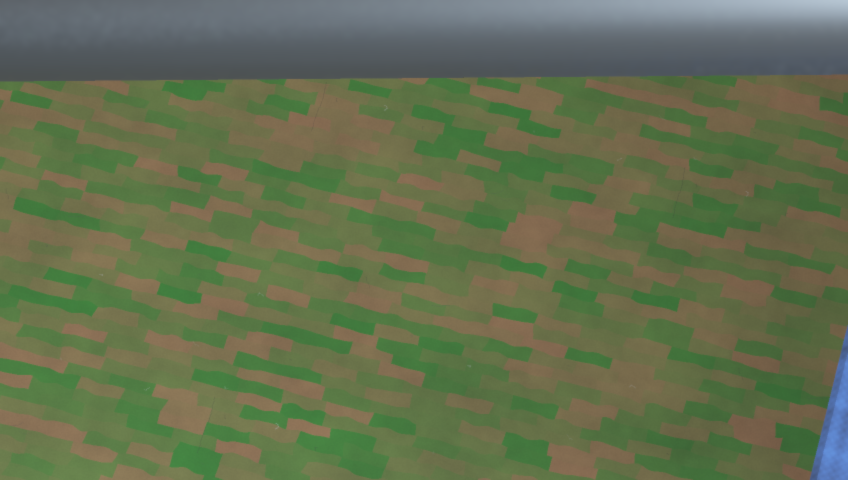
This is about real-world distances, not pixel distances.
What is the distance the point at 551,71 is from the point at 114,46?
9.6 centimetres

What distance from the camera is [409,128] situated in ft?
6.84

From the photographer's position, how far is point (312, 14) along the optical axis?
25.31 inches

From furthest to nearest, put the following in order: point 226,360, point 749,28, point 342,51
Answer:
point 226,360 → point 342,51 → point 749,28

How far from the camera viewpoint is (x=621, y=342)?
6.575 feet

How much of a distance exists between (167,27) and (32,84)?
146.0cm

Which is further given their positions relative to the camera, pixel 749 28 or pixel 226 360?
pixel 226 360

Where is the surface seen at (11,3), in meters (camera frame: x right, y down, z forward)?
(-0.087, -0.050, 0.672)

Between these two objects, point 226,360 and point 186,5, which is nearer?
point 186,5

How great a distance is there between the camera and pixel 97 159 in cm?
207.3

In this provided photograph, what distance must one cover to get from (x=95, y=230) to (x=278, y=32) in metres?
1.41

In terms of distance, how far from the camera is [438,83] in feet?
6.90

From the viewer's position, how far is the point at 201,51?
66.0 centimetres

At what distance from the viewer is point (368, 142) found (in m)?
2.08

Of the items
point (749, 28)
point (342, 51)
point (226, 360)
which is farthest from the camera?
point (226, 360)

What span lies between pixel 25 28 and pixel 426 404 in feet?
4.33

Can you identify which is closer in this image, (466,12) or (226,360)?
(466,12)

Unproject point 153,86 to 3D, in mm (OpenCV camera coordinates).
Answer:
(-179, -101, 2101)

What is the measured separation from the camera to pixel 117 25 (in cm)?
66.3

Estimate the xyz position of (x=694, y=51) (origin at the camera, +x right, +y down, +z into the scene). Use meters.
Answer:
(0.052, -0.036, 0.615)

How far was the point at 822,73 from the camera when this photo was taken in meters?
0.61

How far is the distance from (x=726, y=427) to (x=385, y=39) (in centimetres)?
135.7

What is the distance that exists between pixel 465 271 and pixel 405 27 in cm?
139.6
